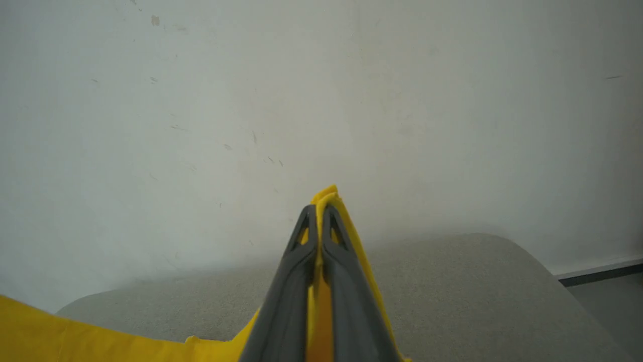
In this picture, how far from the camera is pixel <179, 195>?
A. 191.1 centimetres
B. 105.9 centimetres
C. 58.7 centimetres
Answer:
C.
Straight-line distance, pixel <201, 247> to pixel <178, 270>?
A. 4.4 centimetres
B. 13.5 centimetres
C. 7.7 centimetres
D. 23.7 centimetres
Answer:
B.
Not the pixel distance, the real one: how far is pixel <389, 137> from pixel <179, 195>?
A. 31.0 centimetres
B. 49.5 centimetres
C. 19.5 centimetres
D. 12.2 centimetres
Answer:
B.
nearer the camera? pixel <233, 38> or pixel <68, 241>
A. pixel <68, 241>
B. pixel <233, 38>
Answer:
B.
Tell me whether pixel <178, 270> is closer to the camera than pixel <389, 137>.
A. No
B. Yes
Answer:
A.
Check which of pixel <201, 247> and pixel <473, 255> is farther from the camera.
A. pixel <201, 247>
B. pixel <473, 255>
Answer:
A.
Please give distance of pixel <233, 38> from pixel <68, 241>.
A. 28.9 centimetres
B. 75.4 centimetres
C. 46.7 centimetres
D. 17.9 centimetres
Answer:
B.
